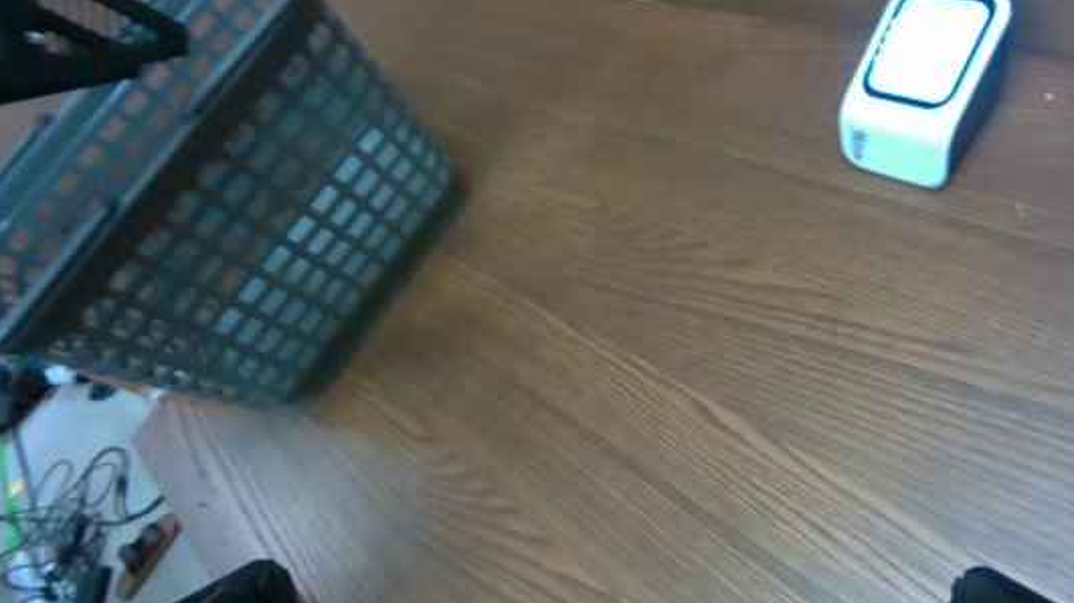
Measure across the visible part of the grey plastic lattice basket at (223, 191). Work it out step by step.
True span ≈ 35.7 cm
Opposite edges: (70, 365), (364, 56)
Span in the image = √((364 − 70)² + (365 − 56)²) = 427 px
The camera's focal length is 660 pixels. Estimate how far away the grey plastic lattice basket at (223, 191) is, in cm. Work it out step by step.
Depth = focal length × true span / span in the image = 660 × 35.7 / 427 = 55.2 cm
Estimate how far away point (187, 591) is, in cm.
70.9
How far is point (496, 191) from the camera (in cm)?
74.5
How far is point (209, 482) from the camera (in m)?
0.76
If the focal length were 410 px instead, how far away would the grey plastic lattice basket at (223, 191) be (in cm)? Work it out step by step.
Depth = focal length × true span / span in the image = 410 × 35.7 / 427 = 34.3 cm
